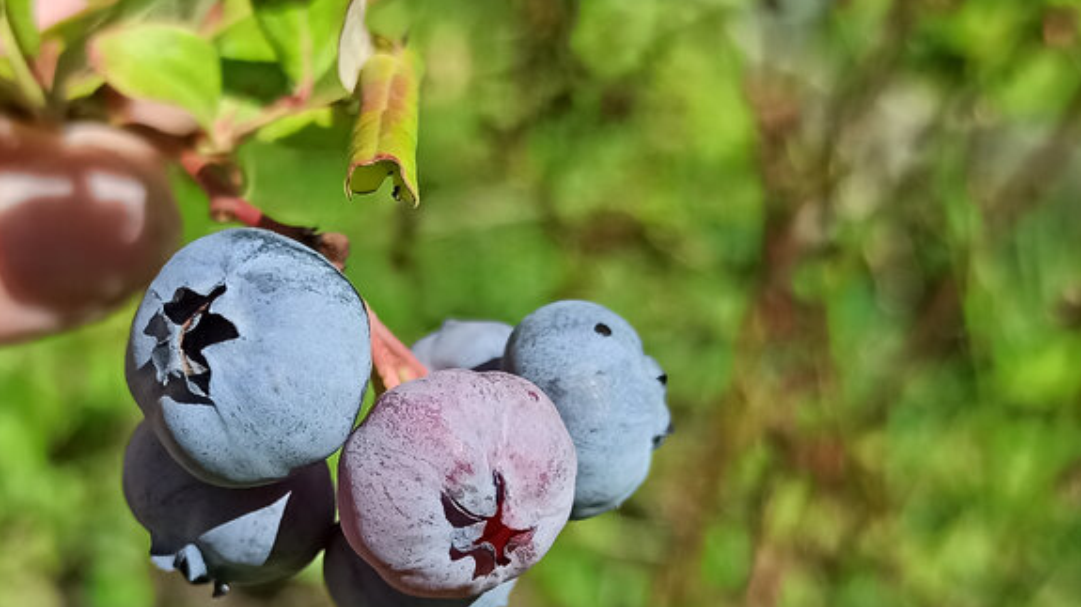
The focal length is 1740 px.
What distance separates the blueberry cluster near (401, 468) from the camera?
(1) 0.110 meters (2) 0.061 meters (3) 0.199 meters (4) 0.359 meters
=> 1
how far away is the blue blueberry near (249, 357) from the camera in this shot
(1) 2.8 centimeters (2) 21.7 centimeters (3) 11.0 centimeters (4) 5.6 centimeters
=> 3
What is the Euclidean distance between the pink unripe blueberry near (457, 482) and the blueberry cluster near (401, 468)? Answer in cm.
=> 0.4 centimeters
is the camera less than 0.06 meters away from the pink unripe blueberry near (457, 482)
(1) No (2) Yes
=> 1
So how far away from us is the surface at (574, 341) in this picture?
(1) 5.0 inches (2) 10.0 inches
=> 1
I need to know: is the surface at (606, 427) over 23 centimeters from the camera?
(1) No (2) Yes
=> 1
